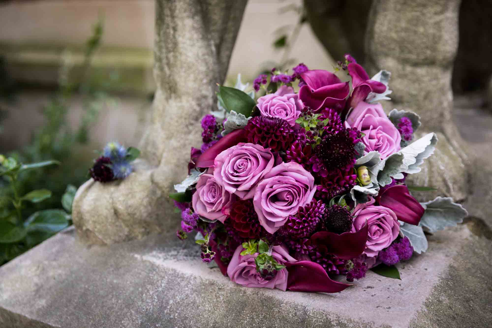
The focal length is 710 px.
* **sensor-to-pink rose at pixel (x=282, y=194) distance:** 67.4 centimetres
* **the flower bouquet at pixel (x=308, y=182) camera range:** 67.9 centimetres
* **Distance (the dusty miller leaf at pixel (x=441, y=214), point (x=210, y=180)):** 25.4 centimetres
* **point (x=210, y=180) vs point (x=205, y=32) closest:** point (x=210, y=180)
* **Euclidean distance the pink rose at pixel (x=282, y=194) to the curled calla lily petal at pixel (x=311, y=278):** 8.6 centimetres
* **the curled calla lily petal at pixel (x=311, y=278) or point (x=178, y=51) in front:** the curled calla lily petal at pixel (x=311, y=278)
